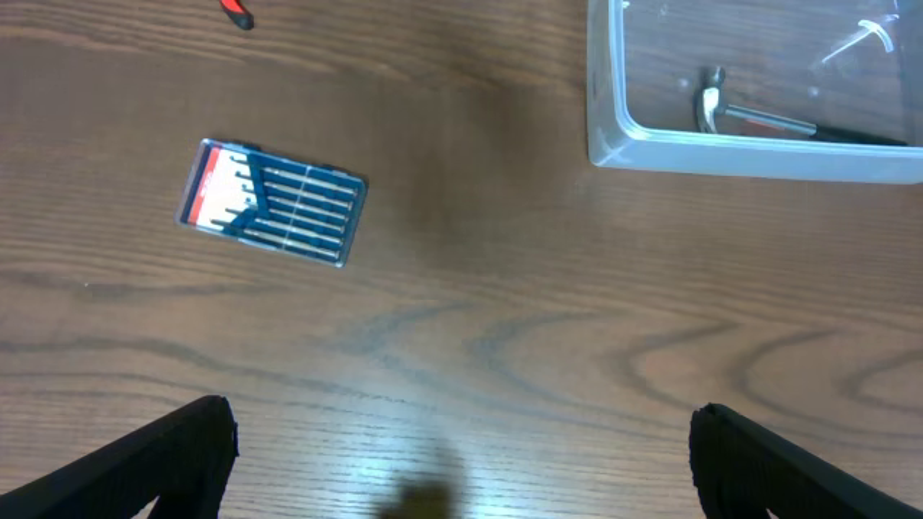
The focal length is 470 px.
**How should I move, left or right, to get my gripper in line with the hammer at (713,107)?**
right

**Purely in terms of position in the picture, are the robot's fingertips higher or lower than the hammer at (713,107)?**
lower

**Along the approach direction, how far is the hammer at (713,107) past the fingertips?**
0.339 m

